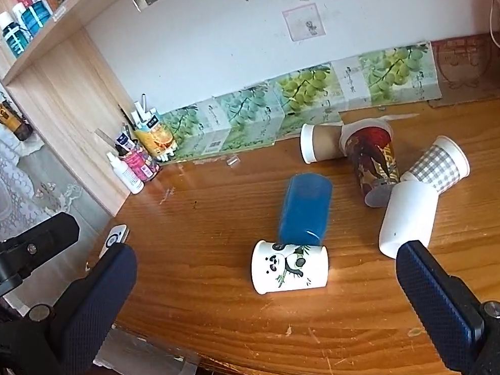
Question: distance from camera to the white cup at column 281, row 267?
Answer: 14.2 in

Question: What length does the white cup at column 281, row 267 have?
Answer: 3.7 in

